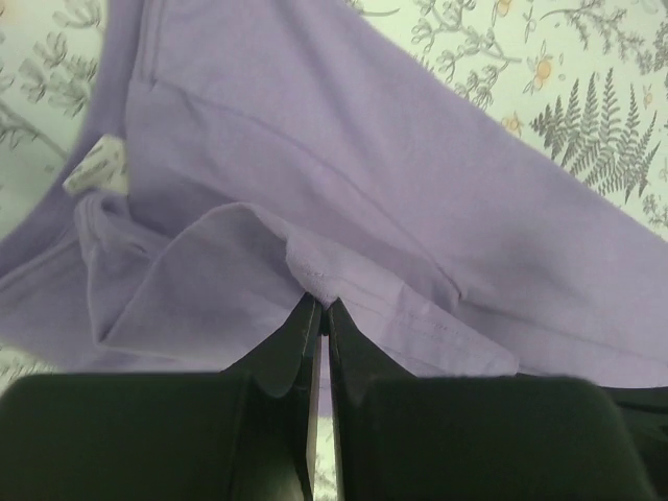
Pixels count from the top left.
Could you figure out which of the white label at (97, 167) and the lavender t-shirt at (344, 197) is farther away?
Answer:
the lavender t-shirt
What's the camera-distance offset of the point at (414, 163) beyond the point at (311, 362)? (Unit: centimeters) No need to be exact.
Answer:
17cm
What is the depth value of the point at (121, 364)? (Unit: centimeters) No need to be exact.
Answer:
19cm
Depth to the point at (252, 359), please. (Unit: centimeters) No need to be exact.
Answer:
9cm
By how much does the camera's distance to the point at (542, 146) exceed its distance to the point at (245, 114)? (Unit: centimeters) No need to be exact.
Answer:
9cm
